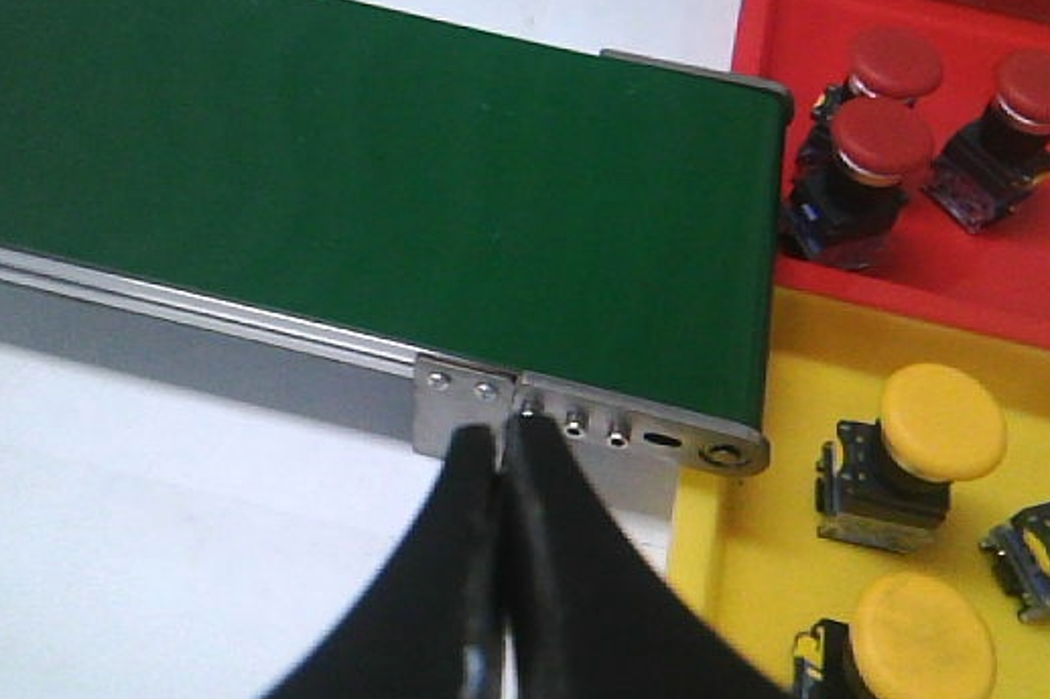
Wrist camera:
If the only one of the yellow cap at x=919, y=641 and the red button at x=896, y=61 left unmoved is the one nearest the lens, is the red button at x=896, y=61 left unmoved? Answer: no
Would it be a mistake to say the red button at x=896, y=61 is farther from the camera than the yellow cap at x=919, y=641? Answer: no
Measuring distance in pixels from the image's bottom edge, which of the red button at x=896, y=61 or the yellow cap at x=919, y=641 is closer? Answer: the yellow cap
